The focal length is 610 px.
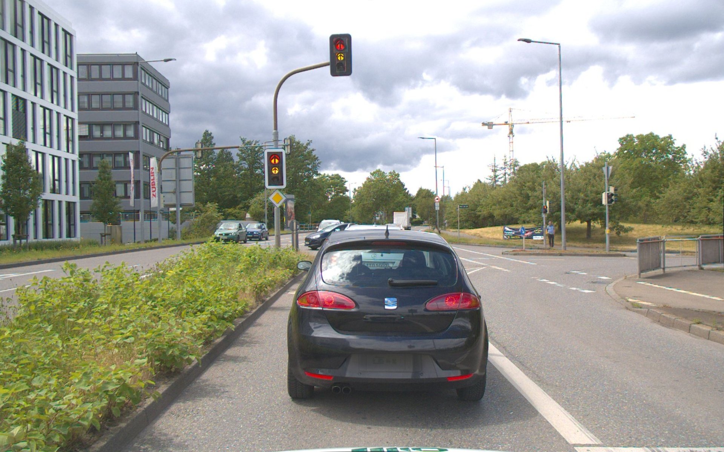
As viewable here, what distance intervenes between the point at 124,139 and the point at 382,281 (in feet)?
241

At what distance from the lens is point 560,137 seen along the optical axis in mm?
31153

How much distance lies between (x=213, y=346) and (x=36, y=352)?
6.15 feet

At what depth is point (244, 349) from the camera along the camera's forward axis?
7370mm

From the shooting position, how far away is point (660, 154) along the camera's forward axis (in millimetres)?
62575

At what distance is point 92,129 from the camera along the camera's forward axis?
72.0 meters

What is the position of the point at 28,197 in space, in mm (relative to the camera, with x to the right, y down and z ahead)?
(-19320, -1374, 34658)

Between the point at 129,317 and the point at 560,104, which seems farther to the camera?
the point at 560,104

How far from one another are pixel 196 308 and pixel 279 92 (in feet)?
39.6

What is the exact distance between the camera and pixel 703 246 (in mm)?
19468

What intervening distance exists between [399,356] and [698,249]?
701 inches

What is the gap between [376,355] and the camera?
4650 mm

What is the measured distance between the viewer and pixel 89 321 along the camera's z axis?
23.3 feet

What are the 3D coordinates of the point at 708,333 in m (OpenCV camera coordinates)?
(4.77, 1.48, 8.52)

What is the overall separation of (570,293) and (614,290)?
0.95 metres

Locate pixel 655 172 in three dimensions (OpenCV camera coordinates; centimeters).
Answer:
(2902, -483, 6139)

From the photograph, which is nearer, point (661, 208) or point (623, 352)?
point (623, 352)

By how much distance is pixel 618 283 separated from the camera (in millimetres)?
15554

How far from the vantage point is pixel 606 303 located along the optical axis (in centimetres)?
1210

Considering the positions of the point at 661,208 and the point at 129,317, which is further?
the point at 661,208

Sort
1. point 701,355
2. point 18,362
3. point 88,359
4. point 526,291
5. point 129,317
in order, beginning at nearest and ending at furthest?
point 18,362 → point 88,359 → point 129,317 → point 701,355 → point 526,291

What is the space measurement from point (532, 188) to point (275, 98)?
4098cm

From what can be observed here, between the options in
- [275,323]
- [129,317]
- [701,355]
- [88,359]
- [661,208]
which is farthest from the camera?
[661,208]
